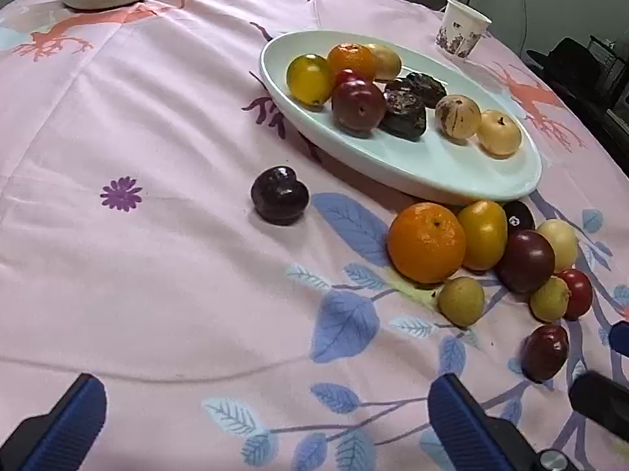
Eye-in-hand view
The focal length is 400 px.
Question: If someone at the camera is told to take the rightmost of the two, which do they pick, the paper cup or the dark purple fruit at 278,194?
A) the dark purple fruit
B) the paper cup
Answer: B

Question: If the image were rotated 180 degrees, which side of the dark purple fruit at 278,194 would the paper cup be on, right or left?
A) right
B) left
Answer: B

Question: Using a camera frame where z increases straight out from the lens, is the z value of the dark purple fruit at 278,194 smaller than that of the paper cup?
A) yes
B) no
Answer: A

